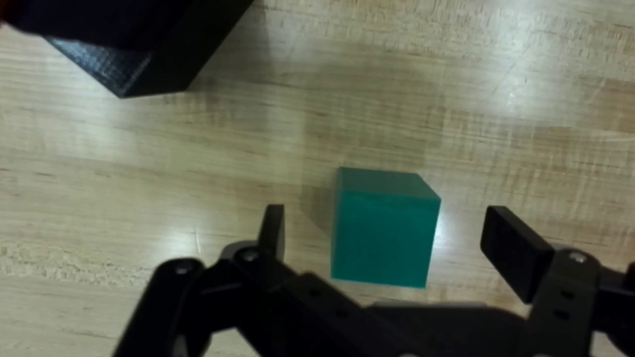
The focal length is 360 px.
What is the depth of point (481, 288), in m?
0.225
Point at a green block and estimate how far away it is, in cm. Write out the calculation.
Location: (387, 202)
Edge pixels: (333, 222), (434, 232)
Apparent span = √((434 - 333)² + (232 - 222)²) = 101 px
Real span ≈ 4.5 cm
Distance = focal length × real span / apparent span = 360 × 4.5 / 101 = 16.0 cm
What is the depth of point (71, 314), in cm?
22.7
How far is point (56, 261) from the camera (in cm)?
21.8
